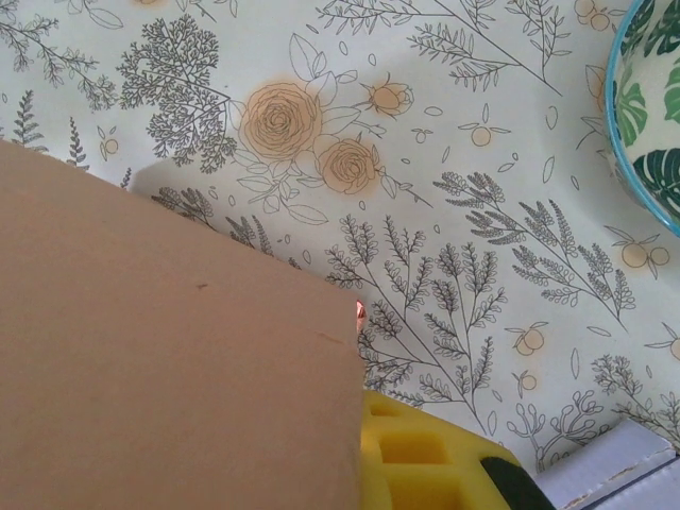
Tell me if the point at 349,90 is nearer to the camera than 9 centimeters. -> No.
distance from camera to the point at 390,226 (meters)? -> Roughly 0.202 meters.
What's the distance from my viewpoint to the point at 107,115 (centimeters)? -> Roughly 21.7 centimeters.
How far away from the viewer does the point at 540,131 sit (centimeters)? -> Roughly 19.5 centimeters.
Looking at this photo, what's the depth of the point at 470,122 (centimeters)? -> Roughly 19.9 centimeters.
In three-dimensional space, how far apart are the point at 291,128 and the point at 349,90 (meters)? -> Roughly 0.034 meters.
